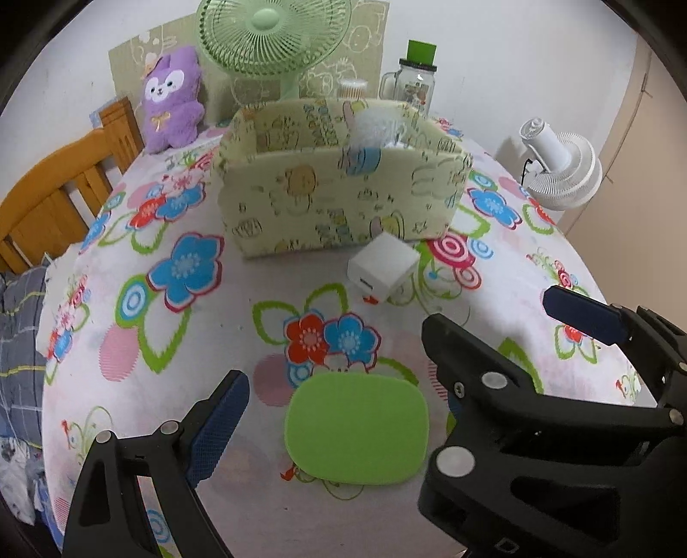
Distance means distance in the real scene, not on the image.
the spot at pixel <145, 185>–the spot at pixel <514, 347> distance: 527 millimetres
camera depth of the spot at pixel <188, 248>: 229 millimetres
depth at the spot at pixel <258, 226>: 190 millimetres
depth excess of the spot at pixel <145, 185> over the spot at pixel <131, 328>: 119 millimetres
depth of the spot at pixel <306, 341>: 188 millimetres
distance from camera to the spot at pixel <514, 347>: 194 millimetres
